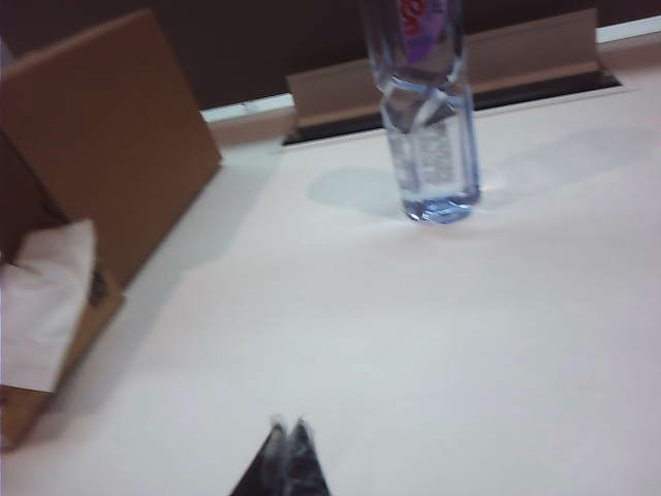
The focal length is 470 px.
please estimate depth for the spot at pixel [371, 363]
Use millimetres. Tell me briefly.
Looks like 269 mm.
Determine whether the spot at pixel [594, 88] is positioned at a distance of less than 300 mm from the camera.
No
Give me the range from the camera to the spot at pixel [462, 204]. Use millimetres. Tell me briefly.
Around 358 mm.
For this photo, is the spot at pixel [344, 432] or the spot at pixel [266, 229] closer to the camera? Answer in a sentence.
The spot at pixel [344, 432] is closer.
I want the one farther from the camera, the spot at pixel [139, 455] or the spot at pixel [150, 211]. Answer in a sentence.
The spot at pixel [150, 211] is farther.
Distance between the spot at pixel [139, 455] and the spot at pixel [462, 204] please
Use millimetres. Tell me briefly.
Straight line: 270 mm.
